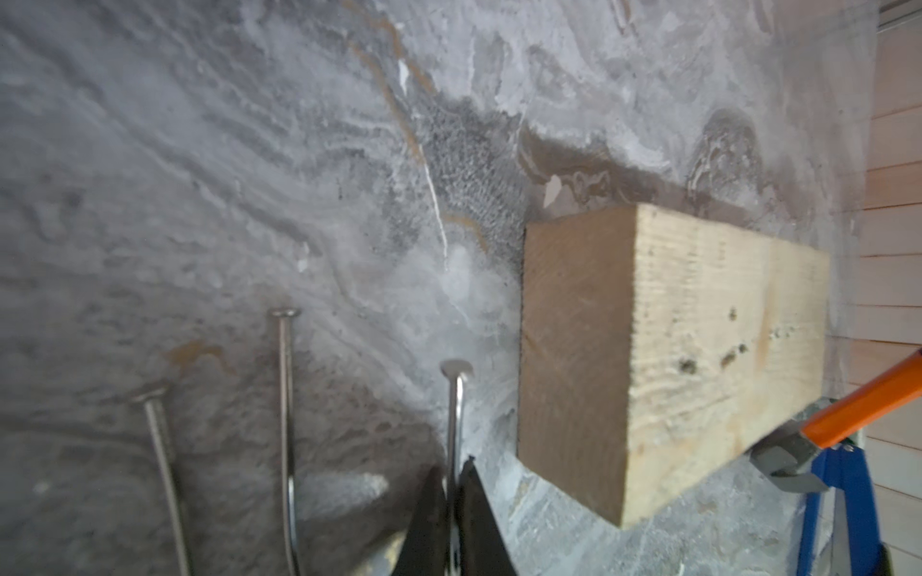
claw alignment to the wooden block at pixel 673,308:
5.9 centimetres right / 4.6 centimetres up
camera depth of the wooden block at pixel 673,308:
8.7 centimetres
